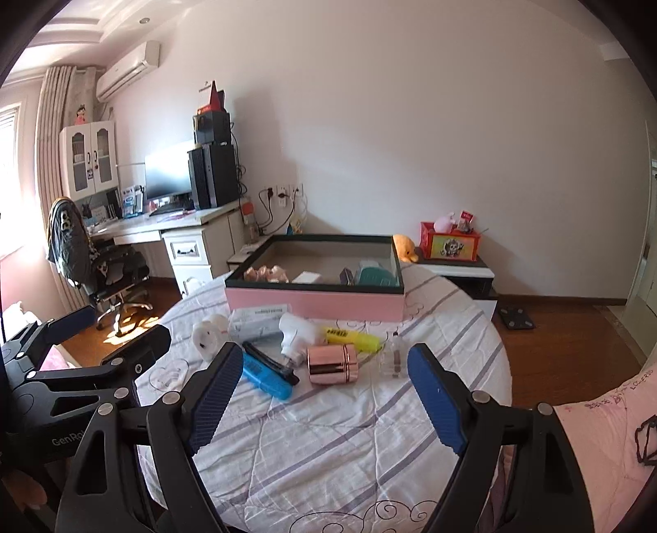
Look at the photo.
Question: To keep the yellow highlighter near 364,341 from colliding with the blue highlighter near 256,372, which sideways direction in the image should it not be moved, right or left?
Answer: left

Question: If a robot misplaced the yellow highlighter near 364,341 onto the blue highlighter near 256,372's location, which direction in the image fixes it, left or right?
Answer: right

